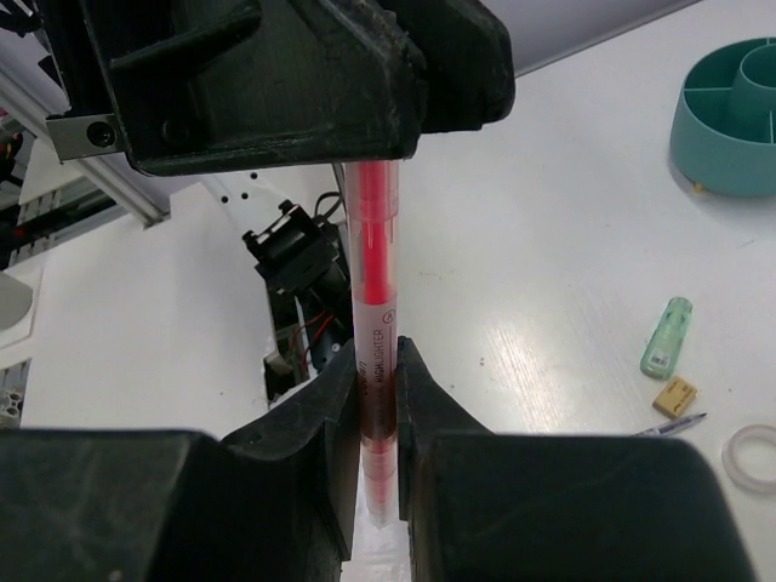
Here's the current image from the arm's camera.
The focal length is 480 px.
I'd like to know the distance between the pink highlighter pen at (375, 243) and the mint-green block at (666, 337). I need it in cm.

roughly 44.0 cm

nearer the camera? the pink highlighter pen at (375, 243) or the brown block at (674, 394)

the pink highlighter pen

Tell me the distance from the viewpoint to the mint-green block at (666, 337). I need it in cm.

roughly 44.7 cm

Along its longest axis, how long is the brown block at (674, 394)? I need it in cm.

roughly 3.6 cm

